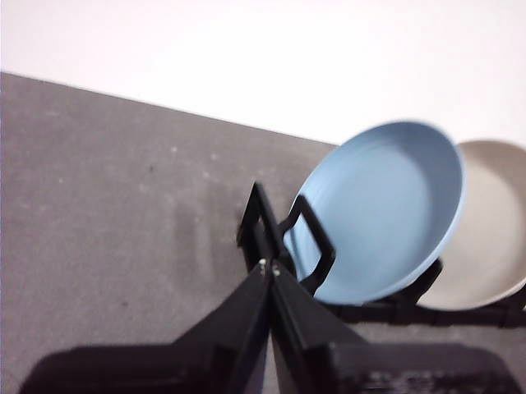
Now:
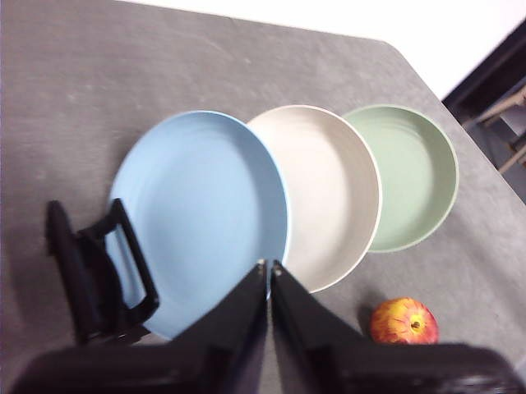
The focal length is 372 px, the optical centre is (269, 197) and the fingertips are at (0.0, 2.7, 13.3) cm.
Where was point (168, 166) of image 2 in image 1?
[344, 179]
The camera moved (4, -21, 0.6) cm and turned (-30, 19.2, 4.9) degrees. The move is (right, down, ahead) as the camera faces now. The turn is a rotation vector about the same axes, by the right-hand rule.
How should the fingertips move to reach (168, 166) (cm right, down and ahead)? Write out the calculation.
Match in image 1: (344, 179)
Lens distortion: small
With the camera's turn undone = (344, 179) rotated by (30, -19.2, -4.9) degrees = (205, -45)
Disparity in y = -45 − 166 = -211 px
Pixels from centre = -45 − 197 = -242 px
Depth = (focal length × move down − pixels from centre × move ahead) / disparity = (372 × (-21) − (-242) × 0.6) / (-211) = (-7812 − (-145.2)) / (-211) = -7666.8 / (-211) = 36.3 cm
Right of the camera = (x − centre x) × depth / focal length = (168 − 269) × 36.3 / 372 = -9.9 cm
Down from the camera = (y − centre y) × depth / focal length = (166 − 197) × 36.3 / 372 = -3.0 cm
From the fingertips = (right, down, depth) − fingertips = (-9.9, -3.0, 36.3) − (0.0, 2.7, 13.3) = (-9.9, -5.7, 23.0) cm
Between the fingers? no
